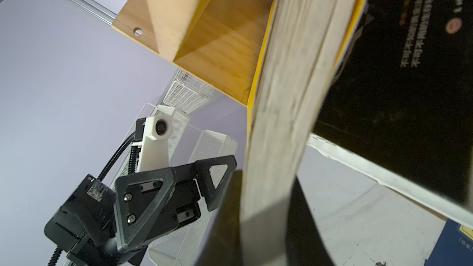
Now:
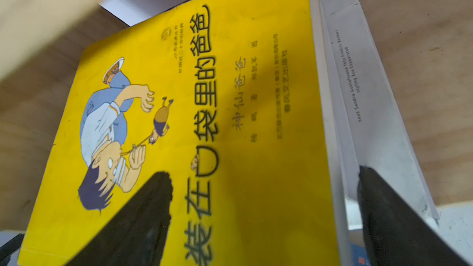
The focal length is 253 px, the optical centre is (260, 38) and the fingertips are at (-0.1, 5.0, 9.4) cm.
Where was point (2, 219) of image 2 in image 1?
[236, 94]
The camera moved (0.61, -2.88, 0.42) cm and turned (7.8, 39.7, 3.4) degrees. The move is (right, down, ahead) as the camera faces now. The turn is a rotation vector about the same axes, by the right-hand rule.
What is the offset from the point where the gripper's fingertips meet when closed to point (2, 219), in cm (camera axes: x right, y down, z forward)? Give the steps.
Match in image 1: (236, 94)
Lens distortion: small, but non-square pixels can throw off triangulation
Estimated depth ≈ 17.7 cm
Right of the camera ≈ -18.1 cm
Down from the camera ≈ 11.9 cm
From the fingertips = (right, down, depth) - fingertips = (-18.1, 11.9, 17.7) - (-0.1, 5.0, 9.4) = (-18.0, 6.9, 8.3) cm
Would closing now pinch that exact spot? no
